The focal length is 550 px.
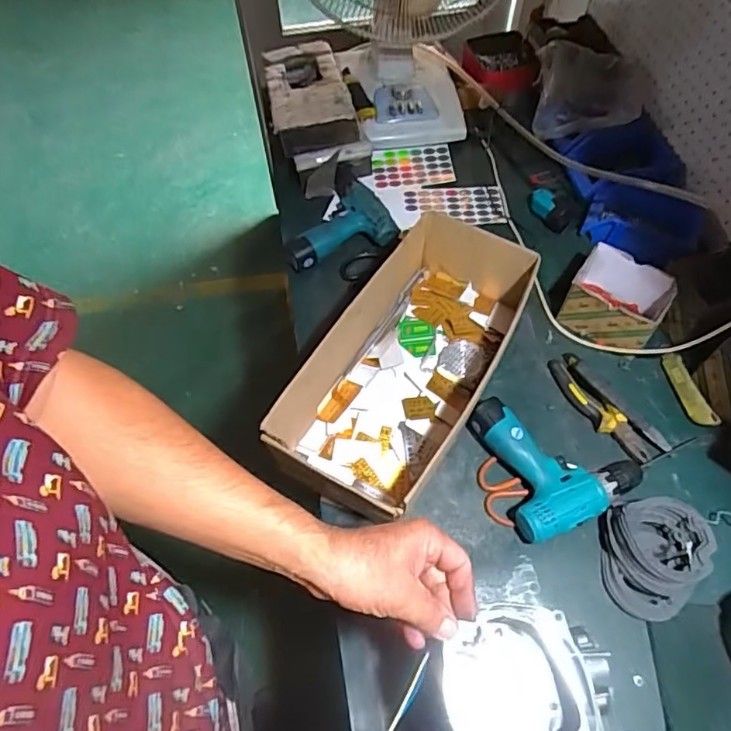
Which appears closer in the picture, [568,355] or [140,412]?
[140,412]

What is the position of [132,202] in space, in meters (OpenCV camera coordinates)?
(-0.816, -0.573, 1.998)

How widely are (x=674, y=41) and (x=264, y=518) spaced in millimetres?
1068

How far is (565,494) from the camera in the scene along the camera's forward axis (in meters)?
0.69

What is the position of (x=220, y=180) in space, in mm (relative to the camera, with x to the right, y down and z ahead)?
(-512, -660, 2000)

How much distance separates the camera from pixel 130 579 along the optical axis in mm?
337

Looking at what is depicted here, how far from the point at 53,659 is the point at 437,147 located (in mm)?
1049

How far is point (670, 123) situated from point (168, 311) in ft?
4.74

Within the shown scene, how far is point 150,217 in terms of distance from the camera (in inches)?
77.38

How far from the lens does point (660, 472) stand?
74.5 cm

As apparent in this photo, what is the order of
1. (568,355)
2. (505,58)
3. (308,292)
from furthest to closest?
1. (505,58)
2. (308,292)
3. (568,355)

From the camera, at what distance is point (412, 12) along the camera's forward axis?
0.94 metres

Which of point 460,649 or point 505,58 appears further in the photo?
point 505,58

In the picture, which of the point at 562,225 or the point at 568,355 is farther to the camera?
the point at 562,225

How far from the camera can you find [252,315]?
66.09 inches

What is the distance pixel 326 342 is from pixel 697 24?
82.6 cm

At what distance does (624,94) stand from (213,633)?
116.0cm

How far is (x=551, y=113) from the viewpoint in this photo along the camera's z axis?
1.08 meters

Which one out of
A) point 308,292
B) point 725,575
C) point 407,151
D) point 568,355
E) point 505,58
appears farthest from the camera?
point 505,58

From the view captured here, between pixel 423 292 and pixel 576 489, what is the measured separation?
38.2 centimetres

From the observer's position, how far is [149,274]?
1.93 metres

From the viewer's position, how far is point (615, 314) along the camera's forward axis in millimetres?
795

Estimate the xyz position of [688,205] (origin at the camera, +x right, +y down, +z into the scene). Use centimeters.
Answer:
(52.9, -26.2, 86.5)
